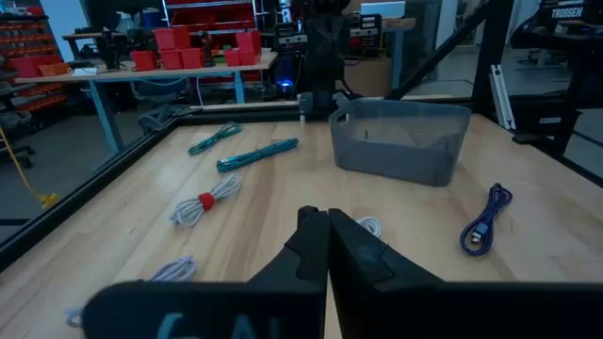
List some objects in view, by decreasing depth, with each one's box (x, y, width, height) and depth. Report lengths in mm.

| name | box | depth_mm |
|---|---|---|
| red plastic bin | [10, 56, 51, 22] | 2294 |
| red plastic bin | [130, 51, 27, 21] | 2260 |
| red plastic bin | [160, 51, 23, 19] | 2173 |
| red plastic bin | [178, 48, 26, 21] | 2164 |
| red plastic bin | [154, 27, 36, 24] | 2137 |
| yellow cable | [0, 127, 60, 82] | 2119 |
| red plastic bin | [224, 49, 16, 18] | 2099 |
| red plastic bin | [238, 49, 23, 17] | 2087 |
| red plastic bin | [236, 30, 25, 25] | 2035 |
| teal cable | [188, 121, 54, 35] | 710 |
| teal cable | [217, 138, 82, 34] | 527 |
| gray plastic bin | [330, 99, 141, 87] | 497 |
| white cable | [170, 173, 71, 54] | 400 |
| dark blue cable | [460, 183, 53, 73] | 335 |
| white cable | [63, 255, 133, 74] | 310 |

